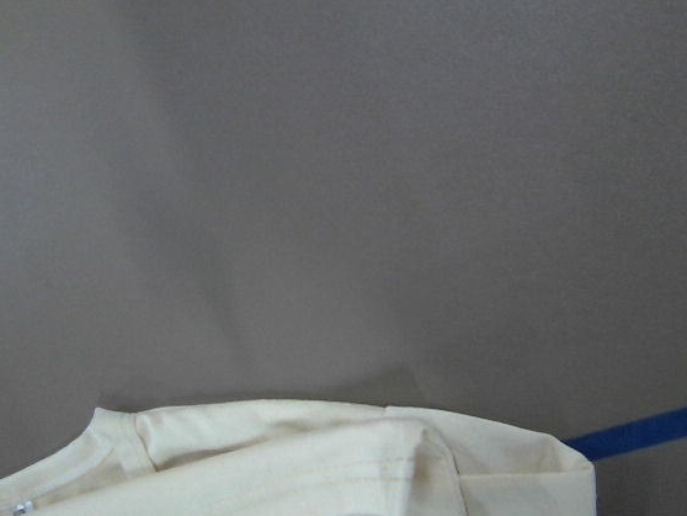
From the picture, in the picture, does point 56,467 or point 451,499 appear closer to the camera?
point 451,499

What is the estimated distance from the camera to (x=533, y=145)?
0.633 ft

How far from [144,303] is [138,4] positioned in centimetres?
12.5

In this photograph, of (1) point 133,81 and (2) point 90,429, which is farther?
(2) point 90,429

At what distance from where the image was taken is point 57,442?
0.279 meters

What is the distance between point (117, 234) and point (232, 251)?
5.7cm

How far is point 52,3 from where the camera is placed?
0.251 m

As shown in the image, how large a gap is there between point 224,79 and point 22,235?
12.6cm

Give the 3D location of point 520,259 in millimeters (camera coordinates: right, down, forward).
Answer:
(62, 0, 199)

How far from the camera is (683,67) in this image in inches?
6.91

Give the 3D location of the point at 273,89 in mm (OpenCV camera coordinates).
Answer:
(-27, -65, 222)

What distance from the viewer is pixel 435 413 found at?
0.211 m

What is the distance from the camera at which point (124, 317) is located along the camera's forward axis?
25.6 cm

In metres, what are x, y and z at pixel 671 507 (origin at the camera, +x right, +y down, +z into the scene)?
(0.113, 0.086, 0.191)

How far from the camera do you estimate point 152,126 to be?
0.792ft

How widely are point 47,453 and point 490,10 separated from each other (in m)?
0.279

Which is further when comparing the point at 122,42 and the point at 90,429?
the point at 90,429

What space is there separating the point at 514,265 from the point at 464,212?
0.026m

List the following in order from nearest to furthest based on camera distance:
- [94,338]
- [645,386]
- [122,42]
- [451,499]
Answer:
[645,386]
[451,499]
[122,42]
[94,338]

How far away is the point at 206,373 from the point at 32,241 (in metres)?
0.106

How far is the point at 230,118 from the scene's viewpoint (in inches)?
9.01

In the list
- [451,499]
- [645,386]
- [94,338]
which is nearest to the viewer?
[645,386]

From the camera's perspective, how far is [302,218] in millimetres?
222
